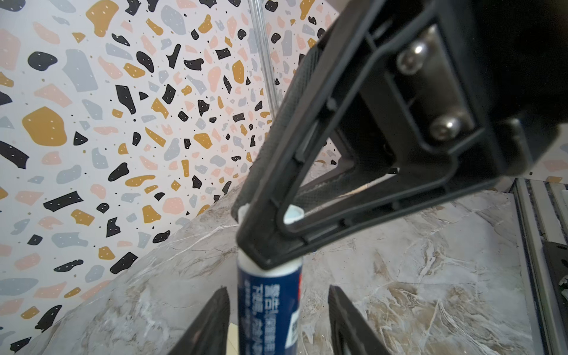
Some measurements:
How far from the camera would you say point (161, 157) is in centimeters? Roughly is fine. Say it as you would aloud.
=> fifty-four centimetres
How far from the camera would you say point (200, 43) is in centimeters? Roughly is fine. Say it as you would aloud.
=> fifty-six centimetres
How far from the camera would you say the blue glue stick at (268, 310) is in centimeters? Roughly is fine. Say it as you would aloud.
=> seven centimetres
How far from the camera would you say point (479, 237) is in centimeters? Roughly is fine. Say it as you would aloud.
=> thirty-nine centimetres
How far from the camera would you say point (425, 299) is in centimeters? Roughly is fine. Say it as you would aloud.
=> thirty-two centimetres
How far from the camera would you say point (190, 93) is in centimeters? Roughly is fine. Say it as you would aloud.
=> fifty-seven centimetres
